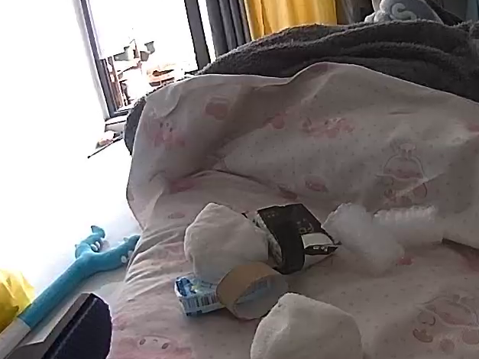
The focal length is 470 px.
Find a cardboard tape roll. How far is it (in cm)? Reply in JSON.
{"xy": [250, 288], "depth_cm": 32.8}
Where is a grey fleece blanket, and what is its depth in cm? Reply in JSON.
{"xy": [475, 60], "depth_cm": 53.6}
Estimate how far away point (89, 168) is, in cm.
205.8
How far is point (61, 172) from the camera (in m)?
1.93
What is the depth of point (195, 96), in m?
0.58
